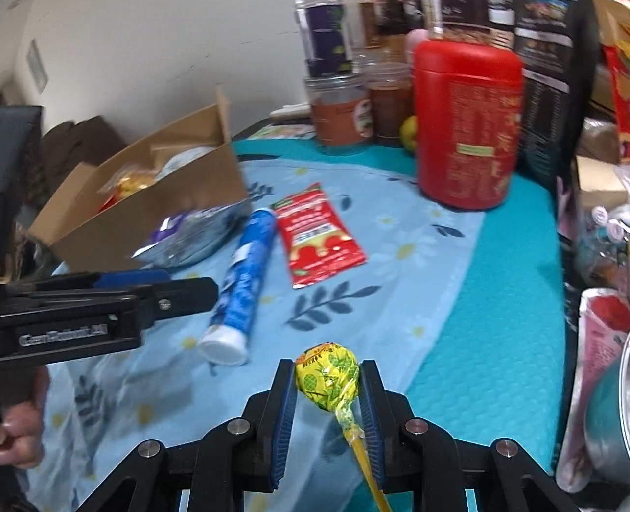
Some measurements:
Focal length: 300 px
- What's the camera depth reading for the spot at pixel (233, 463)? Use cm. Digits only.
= 5.9
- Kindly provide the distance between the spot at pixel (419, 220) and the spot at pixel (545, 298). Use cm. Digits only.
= 12.3
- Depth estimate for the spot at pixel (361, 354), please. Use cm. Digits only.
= 16.7
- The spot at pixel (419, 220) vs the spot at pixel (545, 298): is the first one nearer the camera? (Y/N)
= N.
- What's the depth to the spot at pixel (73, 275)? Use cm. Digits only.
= 14.2
